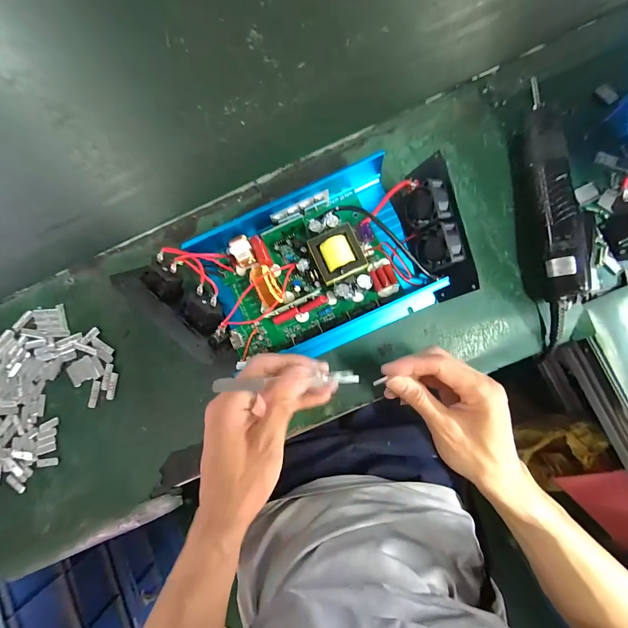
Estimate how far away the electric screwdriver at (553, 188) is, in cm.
29.2
